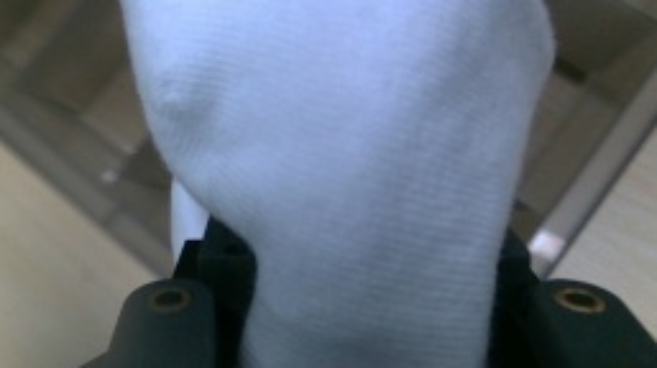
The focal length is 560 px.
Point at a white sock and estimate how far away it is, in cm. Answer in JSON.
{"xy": [338, 29], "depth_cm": 7.1}
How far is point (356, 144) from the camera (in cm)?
7.0
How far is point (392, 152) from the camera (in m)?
0.07
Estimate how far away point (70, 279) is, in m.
0.24
